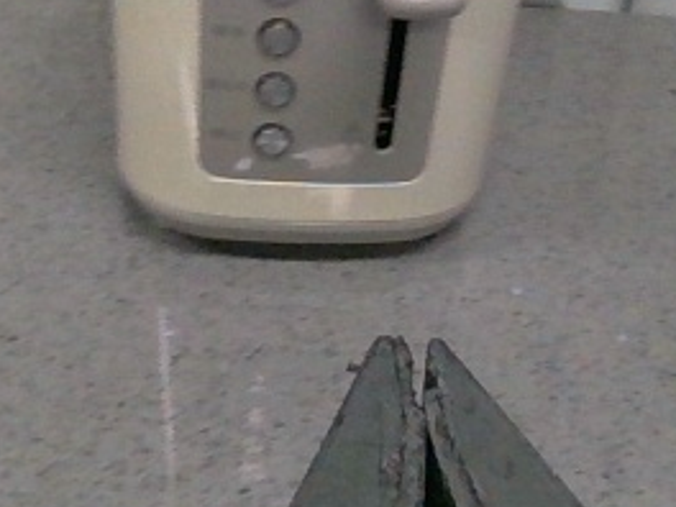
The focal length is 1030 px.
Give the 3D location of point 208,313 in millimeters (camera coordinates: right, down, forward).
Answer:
(-50, 23, 394)

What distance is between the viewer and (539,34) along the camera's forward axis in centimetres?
61.3

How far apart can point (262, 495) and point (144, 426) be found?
0.05 metres

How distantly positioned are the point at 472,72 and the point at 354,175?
5.8 cm

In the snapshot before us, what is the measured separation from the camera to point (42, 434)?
341 mm

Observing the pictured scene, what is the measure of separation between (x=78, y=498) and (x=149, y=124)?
0.14m

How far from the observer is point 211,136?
1.212ft

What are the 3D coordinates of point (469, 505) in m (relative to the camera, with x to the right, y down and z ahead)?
(0.010, 0.018, 0.077)

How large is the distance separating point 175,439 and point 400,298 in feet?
0.37

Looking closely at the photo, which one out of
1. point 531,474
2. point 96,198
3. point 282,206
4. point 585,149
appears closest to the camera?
point 531,474

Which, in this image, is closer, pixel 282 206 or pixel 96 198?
pixel 282 206

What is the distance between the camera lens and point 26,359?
366mm

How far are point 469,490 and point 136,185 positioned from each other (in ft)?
1.10

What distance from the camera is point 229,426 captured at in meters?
0.35

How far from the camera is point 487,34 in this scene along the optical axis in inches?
14.24

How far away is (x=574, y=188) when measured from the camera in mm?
485

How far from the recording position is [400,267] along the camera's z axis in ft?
1.40

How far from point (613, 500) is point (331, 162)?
0.15m

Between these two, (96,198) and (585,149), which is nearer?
(96,198)

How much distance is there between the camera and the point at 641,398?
381mm

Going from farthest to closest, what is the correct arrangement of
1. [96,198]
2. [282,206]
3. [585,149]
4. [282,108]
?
[585,149] > [96,198] > [282,206] > [282,108]

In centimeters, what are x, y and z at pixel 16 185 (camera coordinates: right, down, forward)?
(-14.2, -3.0, 44.6)

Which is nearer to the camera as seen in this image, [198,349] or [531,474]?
[531,474]
